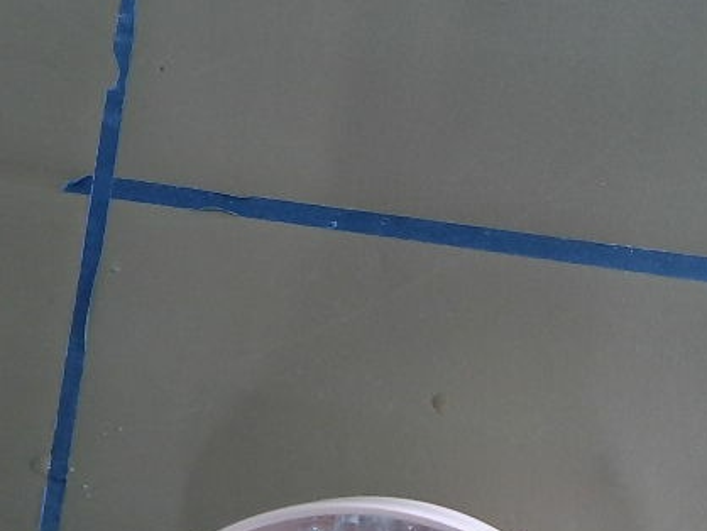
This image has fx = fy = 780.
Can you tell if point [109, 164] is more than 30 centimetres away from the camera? Yep.
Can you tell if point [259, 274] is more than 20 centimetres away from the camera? Yep.
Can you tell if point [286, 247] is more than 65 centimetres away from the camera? Nope.
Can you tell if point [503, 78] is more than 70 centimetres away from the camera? Nope.
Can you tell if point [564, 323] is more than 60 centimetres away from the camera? Nope.
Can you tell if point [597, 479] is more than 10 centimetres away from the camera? Yep.
